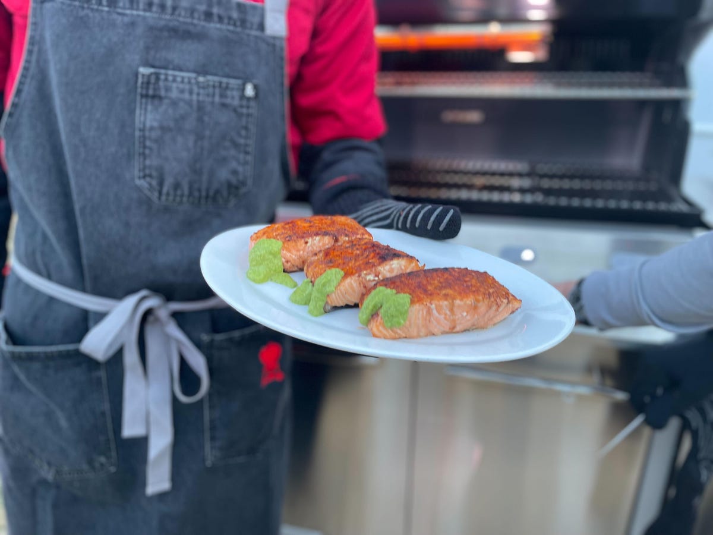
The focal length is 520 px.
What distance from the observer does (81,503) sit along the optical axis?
37.7 inches

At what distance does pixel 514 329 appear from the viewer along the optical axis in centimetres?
60

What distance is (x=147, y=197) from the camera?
2.67 feet

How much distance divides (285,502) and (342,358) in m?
0.53

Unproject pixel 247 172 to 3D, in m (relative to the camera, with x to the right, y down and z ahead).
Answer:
(-0.18, -0.16, 0.87)

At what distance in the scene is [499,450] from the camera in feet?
4.47

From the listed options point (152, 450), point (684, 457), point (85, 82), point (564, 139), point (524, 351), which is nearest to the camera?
point (524, 351)

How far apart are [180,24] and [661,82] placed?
4.69 feet

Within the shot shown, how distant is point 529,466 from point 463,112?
116 centimetres

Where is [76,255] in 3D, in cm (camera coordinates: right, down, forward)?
(-45, -2, 85)

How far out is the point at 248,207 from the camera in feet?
2.93

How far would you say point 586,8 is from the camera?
1463 mm

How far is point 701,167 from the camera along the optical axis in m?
1.56

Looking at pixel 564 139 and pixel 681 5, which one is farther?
pixel 564 139

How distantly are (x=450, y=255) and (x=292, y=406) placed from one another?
0.90m

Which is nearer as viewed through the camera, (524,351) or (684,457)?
(524,351)

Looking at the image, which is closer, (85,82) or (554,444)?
(85,82)

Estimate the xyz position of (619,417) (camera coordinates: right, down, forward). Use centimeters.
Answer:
(64, 36, 126)

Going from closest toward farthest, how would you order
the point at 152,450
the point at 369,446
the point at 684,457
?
the point at 152,450
the point at 684,457
the point at 369,446

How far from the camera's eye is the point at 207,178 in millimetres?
835

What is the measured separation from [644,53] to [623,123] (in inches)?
8.9

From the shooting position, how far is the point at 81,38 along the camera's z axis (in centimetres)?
75

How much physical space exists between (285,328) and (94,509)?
2.30ft
